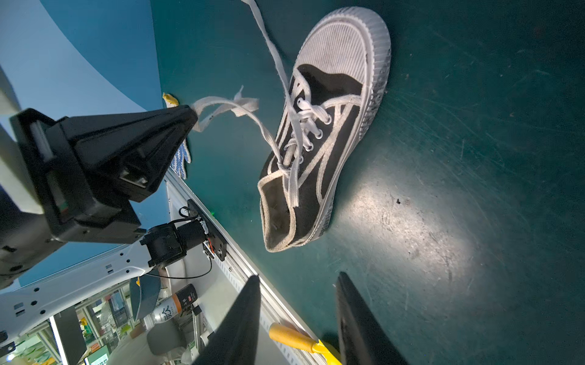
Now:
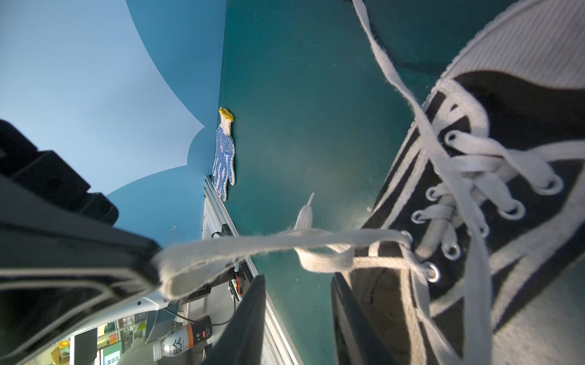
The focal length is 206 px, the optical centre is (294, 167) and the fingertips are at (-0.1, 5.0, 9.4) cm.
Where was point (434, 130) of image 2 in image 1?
[291, 99]
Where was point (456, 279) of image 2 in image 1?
[302, 172]
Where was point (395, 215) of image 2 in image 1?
[278, 149]
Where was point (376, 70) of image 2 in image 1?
[272, 58]
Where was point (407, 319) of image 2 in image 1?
[286, 199]
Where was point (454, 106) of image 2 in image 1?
[298, 84]
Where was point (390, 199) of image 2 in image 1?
[277, 141]
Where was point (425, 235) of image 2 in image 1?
[286, 154]
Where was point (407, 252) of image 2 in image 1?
[280, 165]
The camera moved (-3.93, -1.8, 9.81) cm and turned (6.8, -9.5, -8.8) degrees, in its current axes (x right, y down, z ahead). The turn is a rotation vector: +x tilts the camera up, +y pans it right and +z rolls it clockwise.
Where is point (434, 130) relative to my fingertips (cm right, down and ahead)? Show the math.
Same point in image 1: (291, 99)
Lens distortion: small
With the camera's turn undone = (291, 99) rotated by (-6.8, 9.5, 8.8) degrees = (333, 127)
Parallax in x = 333 - 434 = -101 px
Pixels from centre = 333 - 294 = 39 px
Depth = (focal length · move right - pixels from centre · move ahead) / parallax = (206 · (-3.93) - 39 · 9.81) / (-101) = (-809.58 - 382.59) / (-101) = -1192.17 / (-101) = 11.8 cm
Right of the camera ≈ 8.0 cm
Down from the camera ≈ -1.9 cm
From the fingertips = (right, down, depth) - fingertips = (8.0, -1.9, 11.8) - (-0.1, 5.0, 9.4) = (8.1, -6.9, 2.4) cm
Between the fingers? no
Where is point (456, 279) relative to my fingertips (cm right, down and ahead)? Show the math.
Same point in image 1: (302, 172)
Lens distortion: small
With the camera's turn undone = (302, 172) rotated by (-6.8, 9.5, 8.8) degrees = (334, 201)
Parallax in x = 334 - 456 = -122 px
Pixels from centre = 334 - 294 = 40 px
Depth = (focal length · move right - pixels from centre · move ahead) / parallax = (206 · (-3.93) - 40 · 9.81) / (-122) = (-809.58 - 392.4) / (-122) = -1201.98 / (-122) = 9.9 cm
Right of the camera ≈ 7.7 cm
Down from the camera ≈ 5.1 cm
From the fingertips = (right, down, depth) - fingertips = (7.7, 5.1, 9.9) - (-0.1, 5.0, 9.4) = (7.8, 0.1, 0.5) cm
Between the fingers? no
